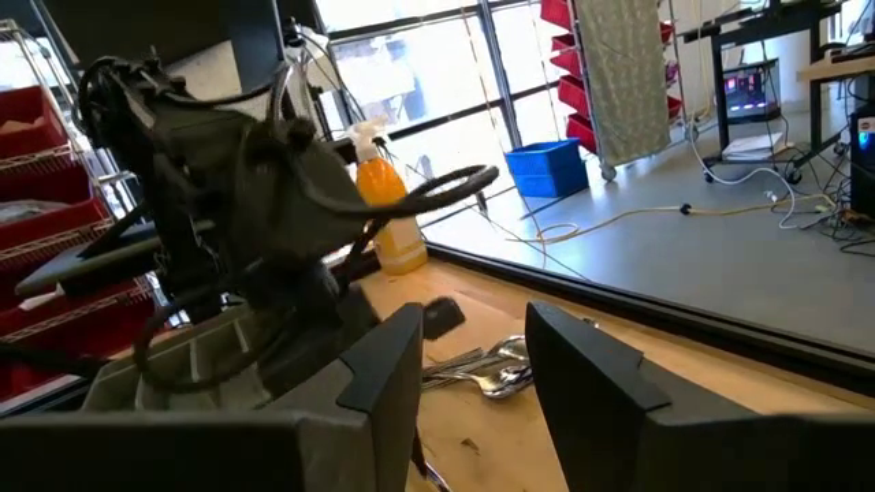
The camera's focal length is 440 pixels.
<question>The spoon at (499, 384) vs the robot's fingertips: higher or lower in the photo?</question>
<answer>lower</answer>
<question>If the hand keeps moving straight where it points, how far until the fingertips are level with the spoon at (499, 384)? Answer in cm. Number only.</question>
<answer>23</answer>
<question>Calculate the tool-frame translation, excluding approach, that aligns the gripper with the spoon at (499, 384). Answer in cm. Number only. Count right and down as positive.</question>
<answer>(4, 20)</answer>
